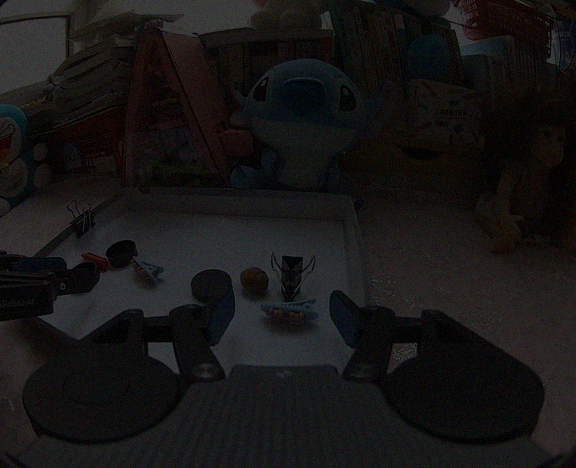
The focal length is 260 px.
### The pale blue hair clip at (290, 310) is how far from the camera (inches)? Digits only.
6.8

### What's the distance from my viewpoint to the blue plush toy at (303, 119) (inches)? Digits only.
10.6

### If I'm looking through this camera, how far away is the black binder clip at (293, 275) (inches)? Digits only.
7.2

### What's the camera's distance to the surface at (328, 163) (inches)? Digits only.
12.2

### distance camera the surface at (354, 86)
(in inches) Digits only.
11.1

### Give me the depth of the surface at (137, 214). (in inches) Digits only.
12.5

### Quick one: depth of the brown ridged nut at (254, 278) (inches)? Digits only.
7.9

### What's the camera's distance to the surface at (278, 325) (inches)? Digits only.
7.0

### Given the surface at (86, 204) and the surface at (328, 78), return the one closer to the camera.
surface at (328, 78)

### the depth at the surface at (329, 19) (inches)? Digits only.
14.4

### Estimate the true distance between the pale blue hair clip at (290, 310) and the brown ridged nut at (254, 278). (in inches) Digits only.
1.6

